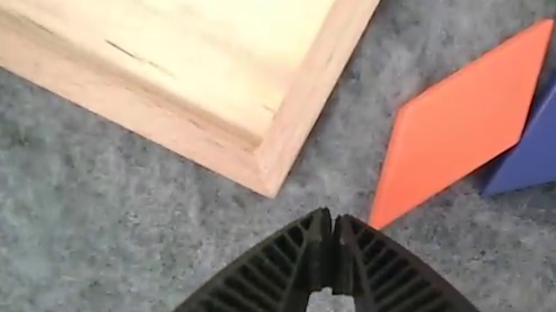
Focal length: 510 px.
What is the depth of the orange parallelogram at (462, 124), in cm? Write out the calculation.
Physical span ≈ 2.7 cm
Opposite edges: (436, 83), (486, 162)
Span in the image = √((486 - 436)² + (162 - 83)²) = 93 px
Depth = focal length × physical span / span in the image = 510 × 2.7 / 93 = 14.8 cm
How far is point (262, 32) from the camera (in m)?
0.141
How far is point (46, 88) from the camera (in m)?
0.133
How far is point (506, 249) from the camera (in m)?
0.158
